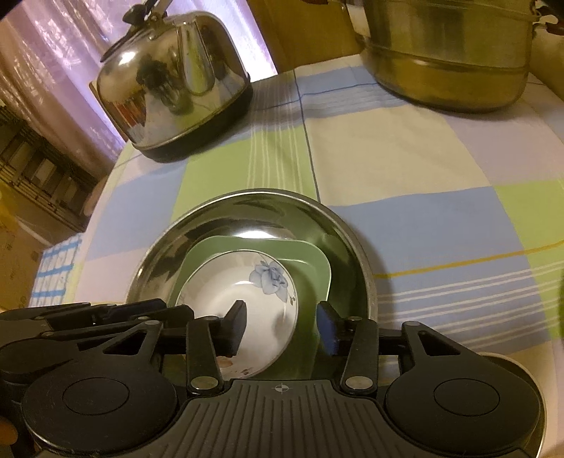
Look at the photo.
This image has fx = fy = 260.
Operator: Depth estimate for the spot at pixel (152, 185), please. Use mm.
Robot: 359 millimeters
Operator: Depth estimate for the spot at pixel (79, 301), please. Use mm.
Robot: 292 millimeters
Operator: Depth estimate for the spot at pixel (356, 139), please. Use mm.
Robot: 267 millimeters
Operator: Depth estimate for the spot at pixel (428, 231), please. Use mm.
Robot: 189 millimeters
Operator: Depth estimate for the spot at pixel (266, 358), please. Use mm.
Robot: 162 millimeters
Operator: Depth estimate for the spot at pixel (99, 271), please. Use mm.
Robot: 305 millimeters
